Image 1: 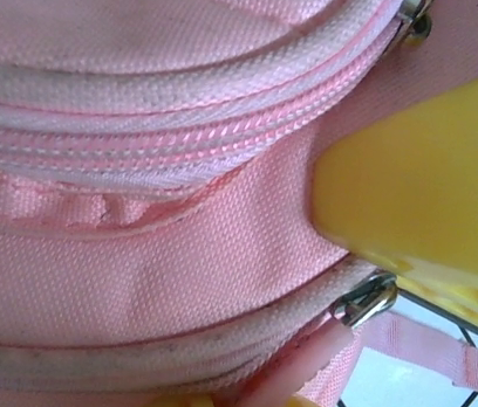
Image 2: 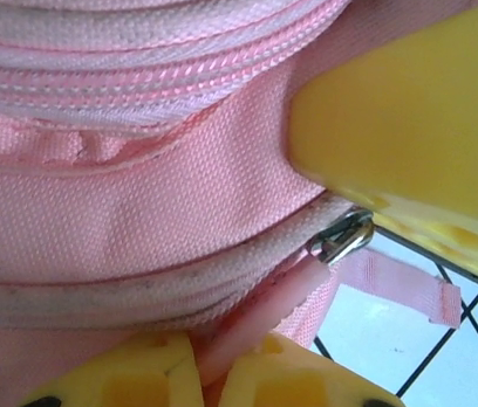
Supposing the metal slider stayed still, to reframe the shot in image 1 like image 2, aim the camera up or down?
down
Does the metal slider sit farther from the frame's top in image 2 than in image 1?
no
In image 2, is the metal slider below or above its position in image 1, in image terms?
above
